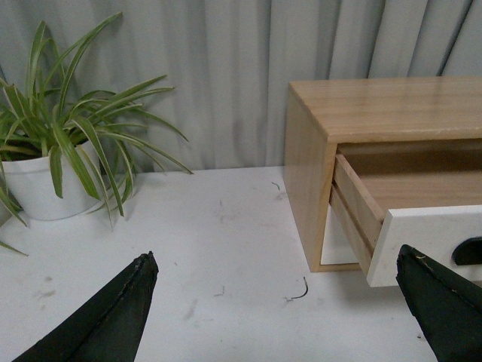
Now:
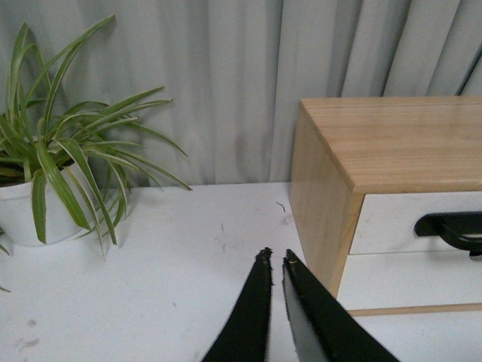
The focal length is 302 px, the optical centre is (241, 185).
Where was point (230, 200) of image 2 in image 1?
[229, 181]
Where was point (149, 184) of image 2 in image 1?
[153, 169]
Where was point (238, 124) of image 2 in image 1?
[234, 110]
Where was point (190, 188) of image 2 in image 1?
[192, 172]
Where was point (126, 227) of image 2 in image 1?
[132, 204]
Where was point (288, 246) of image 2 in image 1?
[281, 217]
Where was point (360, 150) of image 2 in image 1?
[337, 113]
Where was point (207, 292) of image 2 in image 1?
[206, 254]
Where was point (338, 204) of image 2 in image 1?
[317, 158]
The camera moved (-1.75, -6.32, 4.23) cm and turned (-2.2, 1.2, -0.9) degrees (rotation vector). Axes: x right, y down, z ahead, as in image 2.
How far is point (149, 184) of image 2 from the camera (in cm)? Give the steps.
Same point in image 1: (153, 169)
Lens distortion: small
Corrected for the turn = (153, 169) rotated by (2.2, -1.2, 0.9) degrees = (146, 156)
Shift in y = 156 - 184 = -28 px
Pixels from centre = 156 - 185 = -29 px
Depth = (focal length * move down - pixels from centre * move ahead) / shift = (302 * (-6.32) - (-29) * 4.23) / (-28) = (-1908.64 - (-122.67)) / (-28) = -1785.97 / (-28) = 63.8 cm
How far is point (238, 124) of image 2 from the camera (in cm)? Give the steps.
Same point in image 1: (234, 110)
Lens distortion: small
Corrected for the turn = (234, 110) rotated by (2.2, -1.2, 0.9) degrees = (229, 97)
Shift in y = 97 - 124 = -27 px
Pixels from centre = 97 - 185 = -88 px
Depth = (focal length * move down - pixels from centre * move ahead) / shift = (302 * (-6.32) - (-88) * 4.23) / (-27) = (-1908.64 - (-372.24)) / (-27) = -1536.4 / (-27) = 56.9 cm
